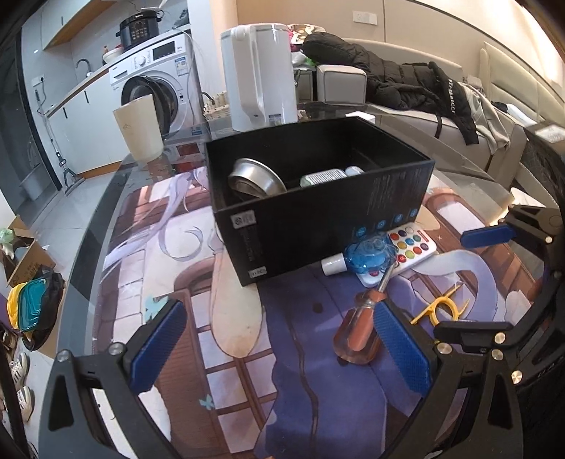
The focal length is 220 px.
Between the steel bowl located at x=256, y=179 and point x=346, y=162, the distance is 13 cm.
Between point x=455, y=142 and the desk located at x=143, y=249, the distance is 128 cm.
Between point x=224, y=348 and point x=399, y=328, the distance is 11 cm.
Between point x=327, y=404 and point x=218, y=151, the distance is 22 cm.
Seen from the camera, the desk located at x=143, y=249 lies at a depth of 20 cm.
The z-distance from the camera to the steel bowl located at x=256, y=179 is 18 cm.
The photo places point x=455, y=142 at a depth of 81 cm.
